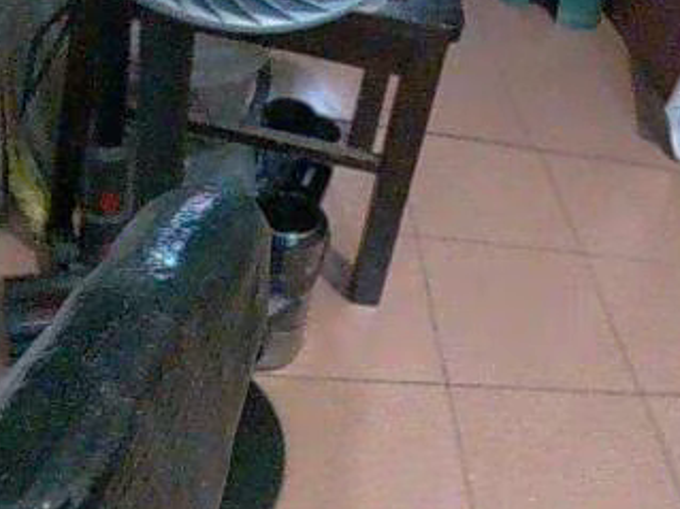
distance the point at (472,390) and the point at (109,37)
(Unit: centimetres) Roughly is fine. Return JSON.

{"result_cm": 56}

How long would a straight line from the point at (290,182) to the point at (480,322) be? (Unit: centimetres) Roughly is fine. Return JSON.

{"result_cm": 32}

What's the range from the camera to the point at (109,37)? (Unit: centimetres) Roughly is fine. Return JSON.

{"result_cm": 84}

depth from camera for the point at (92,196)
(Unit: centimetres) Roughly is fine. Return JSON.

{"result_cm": 95}

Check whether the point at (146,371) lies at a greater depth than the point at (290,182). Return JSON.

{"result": false}

